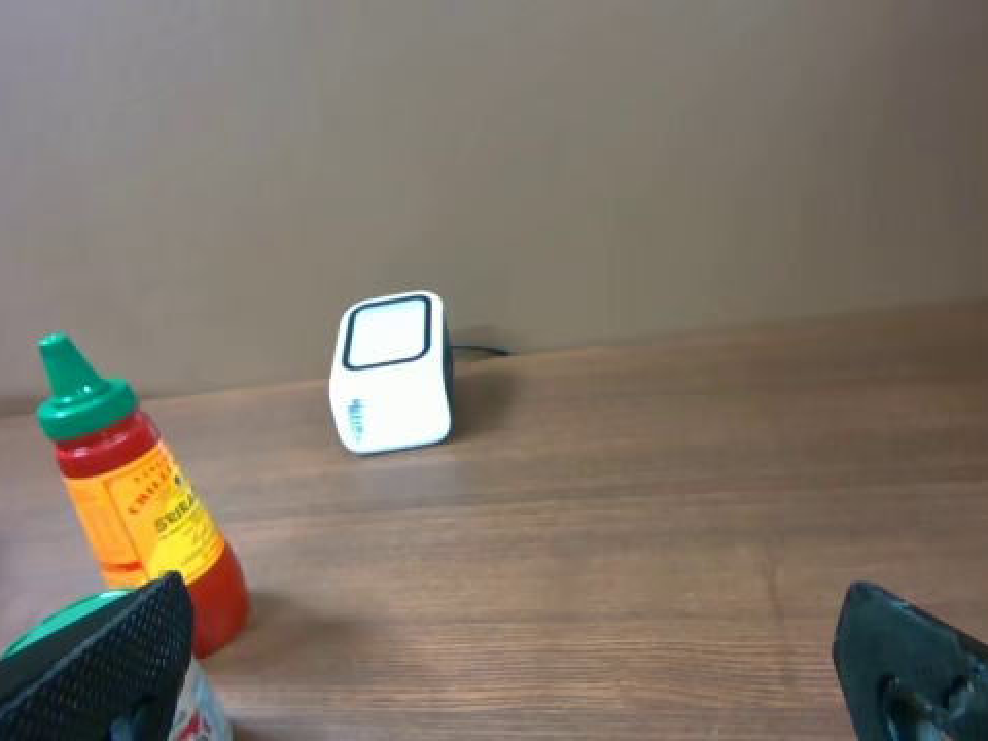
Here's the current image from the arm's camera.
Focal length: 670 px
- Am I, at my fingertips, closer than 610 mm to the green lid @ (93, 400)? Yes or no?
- yes
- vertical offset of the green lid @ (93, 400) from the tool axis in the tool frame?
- 68 mm down
